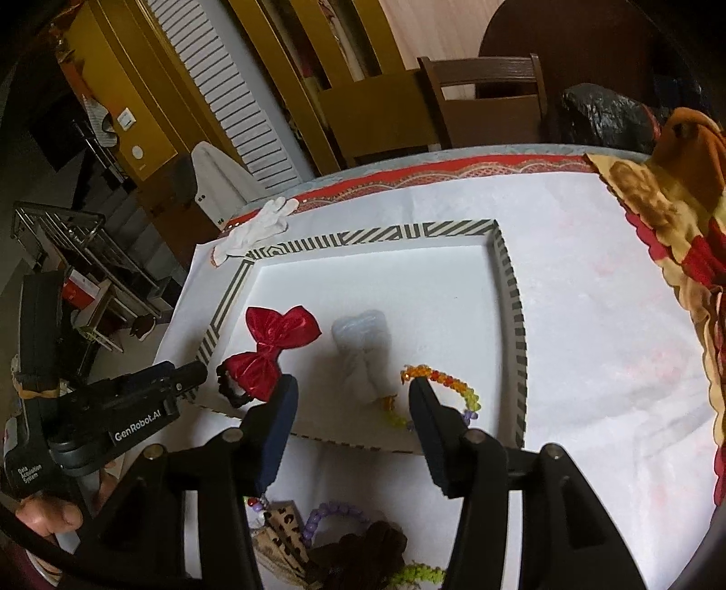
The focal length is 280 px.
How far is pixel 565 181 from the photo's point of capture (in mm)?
303

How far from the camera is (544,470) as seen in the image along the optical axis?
0.184ft

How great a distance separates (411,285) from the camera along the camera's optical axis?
0.288m

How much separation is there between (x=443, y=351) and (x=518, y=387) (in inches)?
3.11

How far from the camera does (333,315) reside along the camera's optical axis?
301 millimetres

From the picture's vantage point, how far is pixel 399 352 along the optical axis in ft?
0.819

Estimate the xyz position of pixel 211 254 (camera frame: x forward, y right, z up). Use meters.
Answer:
(0.505, -0.282, 0.113)

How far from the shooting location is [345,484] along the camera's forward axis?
0.196 metres

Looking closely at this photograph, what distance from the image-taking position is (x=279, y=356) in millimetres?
294

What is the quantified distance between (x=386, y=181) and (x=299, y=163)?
0.769 meters

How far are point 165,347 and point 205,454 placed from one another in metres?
0.425

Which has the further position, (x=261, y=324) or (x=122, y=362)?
(x=122, y=362)

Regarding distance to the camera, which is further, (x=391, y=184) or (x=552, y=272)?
(x=391, y=184)

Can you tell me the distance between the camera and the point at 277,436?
87 millimetres

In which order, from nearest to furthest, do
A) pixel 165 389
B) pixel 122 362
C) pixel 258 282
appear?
1. pixel 165 389
2. pixel 258 282
3. pixel 122 362

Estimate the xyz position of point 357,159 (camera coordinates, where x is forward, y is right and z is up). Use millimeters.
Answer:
(894, 26, 543)

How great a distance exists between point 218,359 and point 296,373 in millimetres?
119

